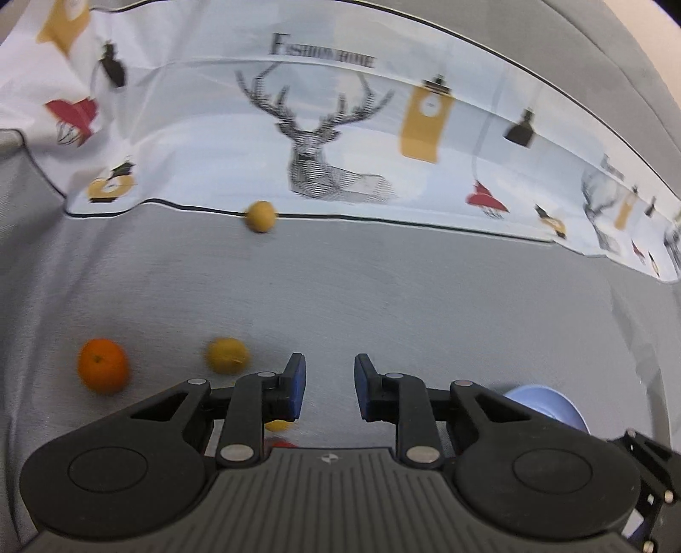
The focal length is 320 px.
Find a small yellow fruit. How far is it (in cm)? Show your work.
Position in the image: (228, 356)
Edge pixels: (227, 337), (227, 374)
Apparent size = 374 - 337 = 37 px
True size: about 2.5 cm
Distance = focal length * true size / apparent size = 320 * 2.5 / 37 = 21.6 cm
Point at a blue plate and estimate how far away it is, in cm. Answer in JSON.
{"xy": [540, 398], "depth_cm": 24.3}
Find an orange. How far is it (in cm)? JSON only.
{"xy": [102, 360], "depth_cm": 16.2}
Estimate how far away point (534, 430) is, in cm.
6.0
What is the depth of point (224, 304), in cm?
23.8
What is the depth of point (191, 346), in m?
0.213
